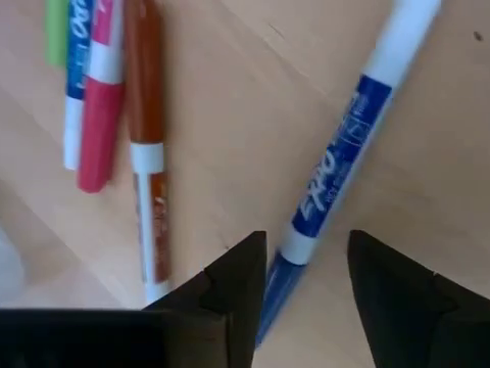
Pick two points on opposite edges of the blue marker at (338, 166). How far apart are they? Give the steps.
Real size ≈ 1.0 cm
Edge pixels: (322, 159), (353, 174)
Size in the image = sqrt((353 - 322)^2 + (174 - 159)^2) = 34 px
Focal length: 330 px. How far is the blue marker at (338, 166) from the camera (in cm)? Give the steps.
Depth = focal length * real size / size in the image = 330 * 1.0 / 34 = 9.7 cm
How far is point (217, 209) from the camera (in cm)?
13.3
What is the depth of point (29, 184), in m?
0.162
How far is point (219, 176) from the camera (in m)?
0.129
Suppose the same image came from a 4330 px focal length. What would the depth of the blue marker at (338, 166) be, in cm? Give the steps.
Depth = focal length * real size / size in the image = 4330 * 1.0 / 34 = 127.4 cm
